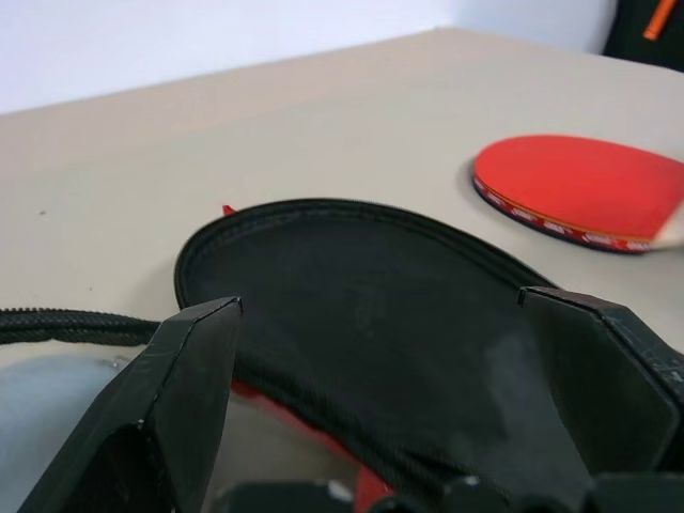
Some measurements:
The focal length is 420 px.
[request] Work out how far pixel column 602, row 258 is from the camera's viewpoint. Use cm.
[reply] Its depth is about 25.7 centimeters.
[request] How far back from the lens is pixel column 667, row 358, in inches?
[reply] Estimated at 2.6 inches.
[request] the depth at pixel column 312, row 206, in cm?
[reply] Maybe 25.9 centimeters.
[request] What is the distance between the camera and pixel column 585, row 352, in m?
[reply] That's 0.078 meters.
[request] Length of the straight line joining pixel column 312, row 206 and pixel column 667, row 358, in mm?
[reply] About 211 millimeters, straight-line.
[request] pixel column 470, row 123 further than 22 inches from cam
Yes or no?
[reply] no
